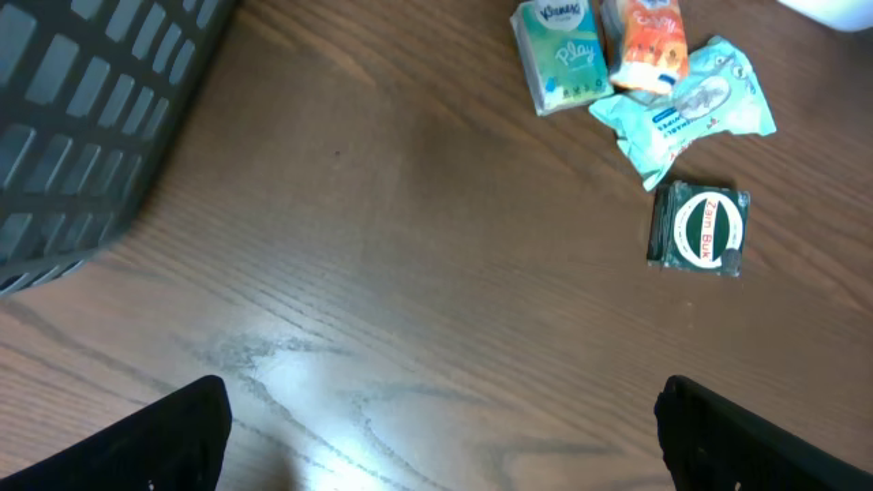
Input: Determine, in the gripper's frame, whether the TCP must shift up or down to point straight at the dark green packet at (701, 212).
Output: down
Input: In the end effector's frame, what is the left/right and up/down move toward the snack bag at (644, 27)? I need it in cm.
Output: 13.4 to the right / 7.4 up
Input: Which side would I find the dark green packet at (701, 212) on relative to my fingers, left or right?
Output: right
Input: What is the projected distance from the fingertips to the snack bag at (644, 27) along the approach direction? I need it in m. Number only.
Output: 0.251
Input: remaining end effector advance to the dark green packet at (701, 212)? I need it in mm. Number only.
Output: 230
